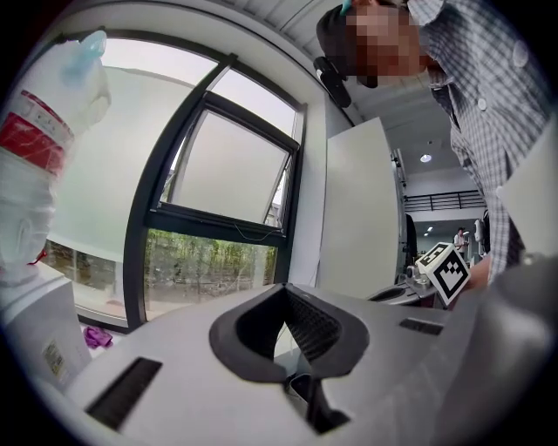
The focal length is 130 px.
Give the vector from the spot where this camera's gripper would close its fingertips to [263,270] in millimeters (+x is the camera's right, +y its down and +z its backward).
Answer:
(-141, 322, -867)

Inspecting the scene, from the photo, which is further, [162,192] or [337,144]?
[337,144]

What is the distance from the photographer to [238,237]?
74.5cm

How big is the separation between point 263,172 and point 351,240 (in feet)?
2.70

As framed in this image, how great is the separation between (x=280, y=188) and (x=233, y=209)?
1.480 ft

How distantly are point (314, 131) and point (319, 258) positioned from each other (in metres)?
1.07

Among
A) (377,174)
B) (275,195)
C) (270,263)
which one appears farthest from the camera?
(275,195)

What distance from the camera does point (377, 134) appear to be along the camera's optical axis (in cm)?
57.3

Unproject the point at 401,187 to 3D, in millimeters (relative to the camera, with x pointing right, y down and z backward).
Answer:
(819, -235, -692)

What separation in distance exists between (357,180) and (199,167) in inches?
38.55

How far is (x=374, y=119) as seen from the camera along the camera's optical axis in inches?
23.39

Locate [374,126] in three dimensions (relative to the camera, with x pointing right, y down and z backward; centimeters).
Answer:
(56.8, -58.1, -59.2)

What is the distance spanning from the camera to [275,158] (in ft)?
3.55

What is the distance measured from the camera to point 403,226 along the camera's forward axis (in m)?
0.52

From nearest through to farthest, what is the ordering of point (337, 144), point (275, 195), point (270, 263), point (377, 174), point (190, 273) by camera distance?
point (377, 174) → point (190, 273) → point (337, 144) → point (270, 263) → point (275, 195)

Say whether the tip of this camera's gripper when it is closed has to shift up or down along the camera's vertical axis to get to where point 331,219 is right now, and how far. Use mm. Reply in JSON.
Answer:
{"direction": "up", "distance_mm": 66}

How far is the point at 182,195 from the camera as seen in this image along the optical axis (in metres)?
0.72

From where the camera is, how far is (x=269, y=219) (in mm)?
1121

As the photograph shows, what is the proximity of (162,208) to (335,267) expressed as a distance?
919 mm

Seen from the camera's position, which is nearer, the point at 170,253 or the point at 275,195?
the point at 170,253

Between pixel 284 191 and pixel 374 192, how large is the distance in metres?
0.66

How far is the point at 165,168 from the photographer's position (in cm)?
49.7

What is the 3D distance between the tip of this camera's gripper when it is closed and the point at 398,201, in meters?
0.67

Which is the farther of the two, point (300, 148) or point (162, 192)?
point (300, 148)

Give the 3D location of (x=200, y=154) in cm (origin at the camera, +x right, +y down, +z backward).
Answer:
(-54.2, -45.4, -74.3)

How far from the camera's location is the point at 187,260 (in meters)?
0.66

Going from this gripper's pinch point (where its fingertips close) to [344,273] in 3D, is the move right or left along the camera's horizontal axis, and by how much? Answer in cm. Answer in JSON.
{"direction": "right", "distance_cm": 31.6}
